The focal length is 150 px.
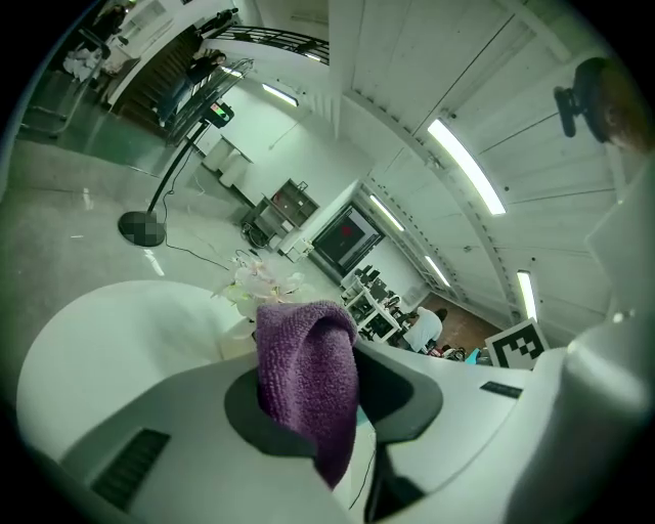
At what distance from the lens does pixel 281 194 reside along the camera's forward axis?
294.3cm

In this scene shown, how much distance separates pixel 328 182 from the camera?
2998mm

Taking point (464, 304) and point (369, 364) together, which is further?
point (464, 304)

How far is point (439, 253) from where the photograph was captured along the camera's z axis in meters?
3.733

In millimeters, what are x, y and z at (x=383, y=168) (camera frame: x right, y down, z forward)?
(1156, -2060, 2913)

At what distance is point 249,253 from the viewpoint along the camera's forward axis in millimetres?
2073

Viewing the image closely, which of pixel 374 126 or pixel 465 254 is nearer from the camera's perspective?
pixel 374 126

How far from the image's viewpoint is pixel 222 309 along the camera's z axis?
280 millimetres

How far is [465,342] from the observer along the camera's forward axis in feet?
9.970

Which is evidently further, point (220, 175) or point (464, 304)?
point (464, 304)

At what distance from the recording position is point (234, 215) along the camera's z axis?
2.459 metres

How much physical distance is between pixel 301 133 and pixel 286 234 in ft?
7.840

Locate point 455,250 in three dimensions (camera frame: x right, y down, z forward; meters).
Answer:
(2.894, -0.322, 2.961)

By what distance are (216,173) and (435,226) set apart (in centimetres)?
509.7

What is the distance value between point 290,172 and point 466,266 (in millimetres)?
4559

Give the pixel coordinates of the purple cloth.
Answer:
[304,374]

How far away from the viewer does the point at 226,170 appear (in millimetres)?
2512

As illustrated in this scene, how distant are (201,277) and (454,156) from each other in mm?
2636
